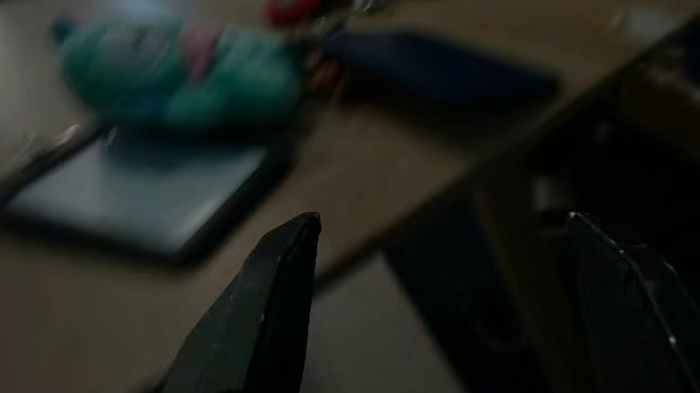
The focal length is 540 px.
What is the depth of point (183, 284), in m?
0.16
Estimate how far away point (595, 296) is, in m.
0.10
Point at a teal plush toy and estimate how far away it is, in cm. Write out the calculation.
Pixel: (174, 75)
Edge pixels: (64, 73), (300, 79)
Size in pixels = √((300 − 64)² + (79 − 73)²) = 236 px
True size ≈ 9.3 cm
Distance = focal length × true size / size in pixels = 540 × 9.3 / 236 = 21.3 cm
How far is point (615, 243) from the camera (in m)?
0.09
